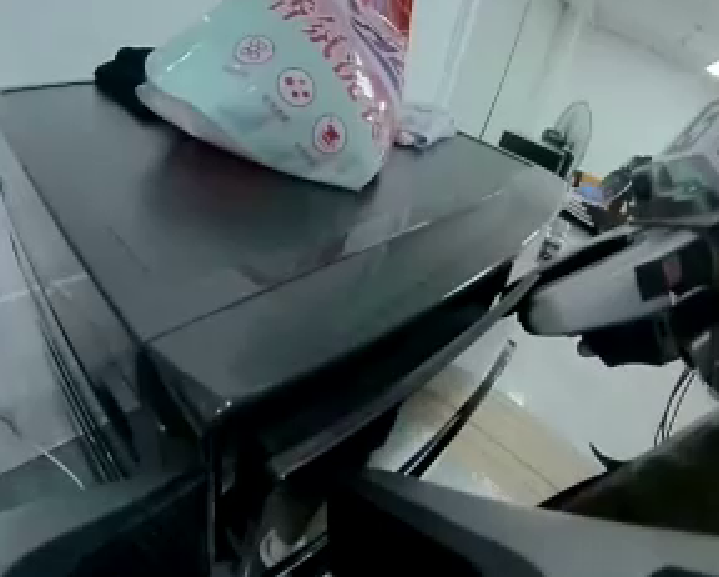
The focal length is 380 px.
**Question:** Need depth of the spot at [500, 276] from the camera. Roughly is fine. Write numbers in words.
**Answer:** Twenty-two centimetres

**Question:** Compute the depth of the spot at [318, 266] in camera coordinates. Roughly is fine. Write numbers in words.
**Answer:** Sixteen centimetres

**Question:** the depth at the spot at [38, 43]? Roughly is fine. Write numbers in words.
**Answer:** Forty-two centimetres

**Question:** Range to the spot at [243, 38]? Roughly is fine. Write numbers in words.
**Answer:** Nineteen centimetres

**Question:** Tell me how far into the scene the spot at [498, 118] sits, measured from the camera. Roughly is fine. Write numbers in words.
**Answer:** Three hundred thirty-four centimetres

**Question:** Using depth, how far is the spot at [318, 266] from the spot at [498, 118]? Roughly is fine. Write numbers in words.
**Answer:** Three hundred seventy-eight centimetres

